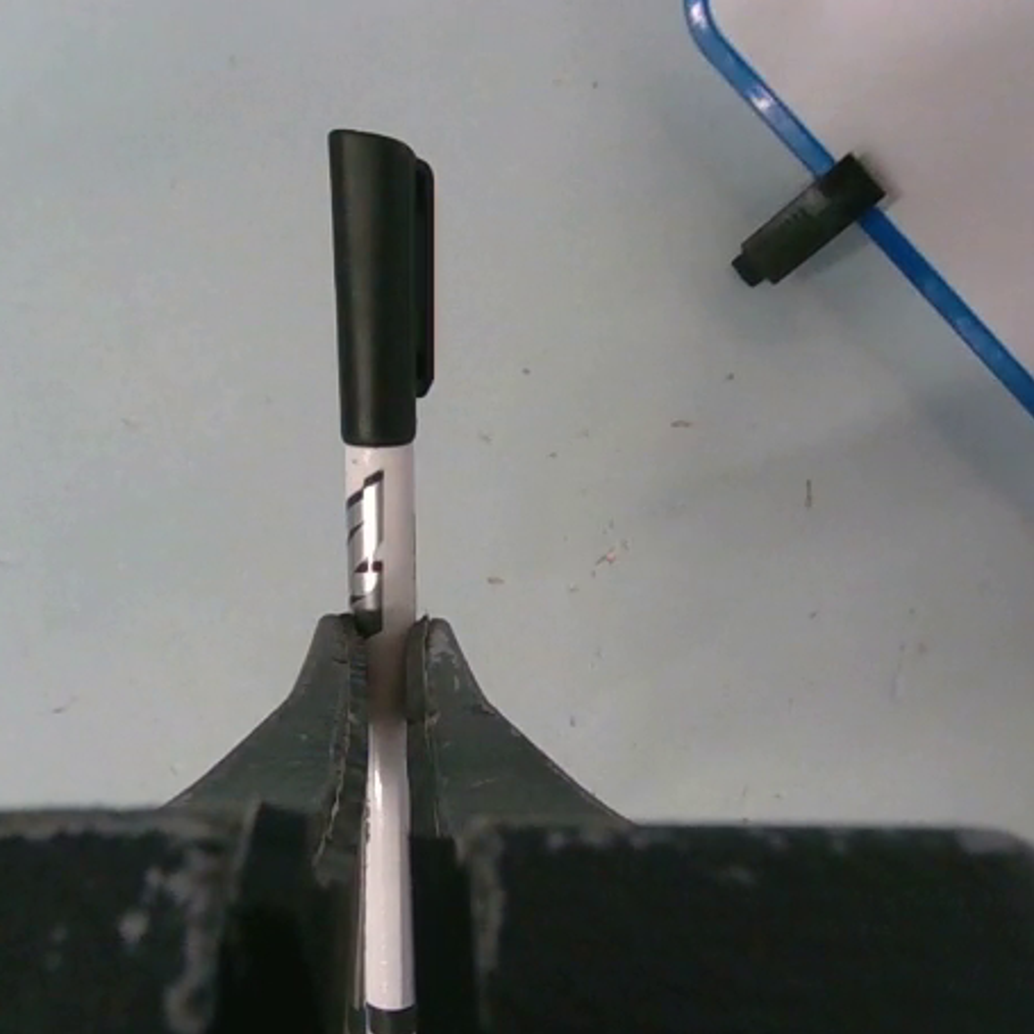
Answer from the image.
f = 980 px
Input: If something struck the blue strip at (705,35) on its left as seen in the photo, would the blue strip move toward the edge or the middle of the frame?
Output: the edge
Input: Ignoring the half of the frame that the blue strip is missing from, which half remains to look at, right or left?
Output: right
Input: Moving at the same steady speed straight from the camera, which could the gripper reach first, the blue strip or the small black pen cap at (378,173)?
Output: the small black pen cap
Input: If pixel size alone were used to judge real size, would that method underestimate or overestimate the blue strip relative to the small black pen cap at (378,173)?
Output: underestimate
